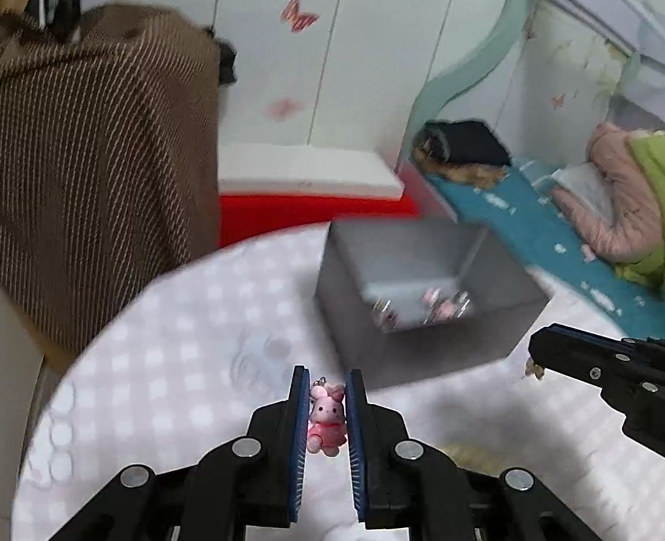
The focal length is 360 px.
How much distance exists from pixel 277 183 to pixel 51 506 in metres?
1.019

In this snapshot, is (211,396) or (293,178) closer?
(211,396)

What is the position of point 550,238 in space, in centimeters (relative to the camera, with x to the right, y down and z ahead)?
(73.6, -11.6, 106.5)

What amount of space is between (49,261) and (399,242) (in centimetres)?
66.9

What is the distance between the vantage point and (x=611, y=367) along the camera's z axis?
109 millimetres

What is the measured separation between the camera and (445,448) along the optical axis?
0.643 ft

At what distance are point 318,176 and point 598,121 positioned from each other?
5.157 ft

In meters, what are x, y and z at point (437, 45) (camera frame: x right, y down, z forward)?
(0.393, -0.843, 1.126)

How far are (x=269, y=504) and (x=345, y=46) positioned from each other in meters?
1.321

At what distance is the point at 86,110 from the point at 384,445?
1.832ft

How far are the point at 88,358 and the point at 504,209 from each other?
124.2 centimetres

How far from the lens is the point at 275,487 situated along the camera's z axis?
6.7cm

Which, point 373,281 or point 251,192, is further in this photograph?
point 251,192

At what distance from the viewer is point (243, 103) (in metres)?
1.158

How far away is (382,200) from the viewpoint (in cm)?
115.8

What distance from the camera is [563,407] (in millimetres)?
230

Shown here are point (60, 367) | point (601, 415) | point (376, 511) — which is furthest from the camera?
point (60, 367)

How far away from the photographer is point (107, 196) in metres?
0.468

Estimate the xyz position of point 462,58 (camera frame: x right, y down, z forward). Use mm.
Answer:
(505, -828, 1172)

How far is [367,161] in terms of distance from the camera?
128.9 centimetres

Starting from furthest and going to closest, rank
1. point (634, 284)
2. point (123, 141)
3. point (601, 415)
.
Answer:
point (634, 284), point (123, 141), point (601, 415)

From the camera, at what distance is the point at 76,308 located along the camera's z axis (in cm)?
61.5
